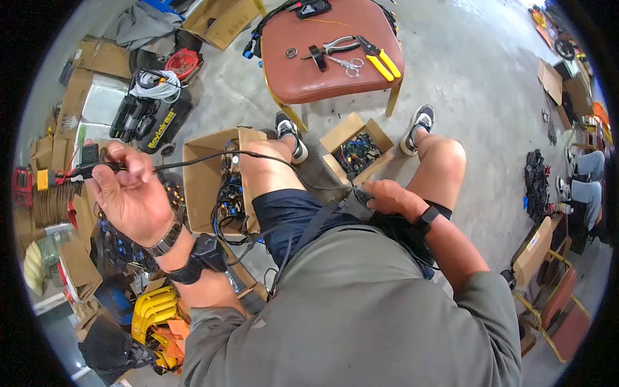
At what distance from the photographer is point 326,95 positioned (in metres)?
0.468

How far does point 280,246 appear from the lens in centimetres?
47.4

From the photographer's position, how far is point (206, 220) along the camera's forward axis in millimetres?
884

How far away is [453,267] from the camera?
0.272m

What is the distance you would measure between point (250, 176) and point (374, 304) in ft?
1.265

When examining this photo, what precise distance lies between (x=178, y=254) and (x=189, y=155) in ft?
2.405

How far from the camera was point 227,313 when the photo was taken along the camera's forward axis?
25.1 centimetres

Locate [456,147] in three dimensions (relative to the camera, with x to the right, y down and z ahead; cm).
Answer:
(35.9, -11.4, 37.9)

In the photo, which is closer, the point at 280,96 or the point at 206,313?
the point at 206,313

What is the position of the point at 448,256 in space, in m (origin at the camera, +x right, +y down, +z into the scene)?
(0.253, 0.115, 0.282)

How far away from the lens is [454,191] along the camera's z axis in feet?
1.267

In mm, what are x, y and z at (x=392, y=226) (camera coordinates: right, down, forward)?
(203, 81, 456)

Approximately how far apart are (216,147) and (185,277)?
71.7cm

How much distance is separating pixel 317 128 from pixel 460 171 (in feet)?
2.180

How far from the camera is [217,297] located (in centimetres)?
26.4

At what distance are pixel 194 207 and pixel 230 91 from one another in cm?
68.5

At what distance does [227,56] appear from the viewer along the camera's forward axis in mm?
963

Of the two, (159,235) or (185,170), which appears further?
(185,170)

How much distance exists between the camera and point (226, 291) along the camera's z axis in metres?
0.281

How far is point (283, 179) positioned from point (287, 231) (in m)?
0.126

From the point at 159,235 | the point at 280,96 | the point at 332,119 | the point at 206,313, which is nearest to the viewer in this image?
the point at 159,235

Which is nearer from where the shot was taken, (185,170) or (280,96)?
(280,96)

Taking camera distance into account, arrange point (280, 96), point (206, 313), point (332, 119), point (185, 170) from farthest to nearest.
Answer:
point (332, 119)
point (185, 170)
point (280, 96)
point (206, 313)
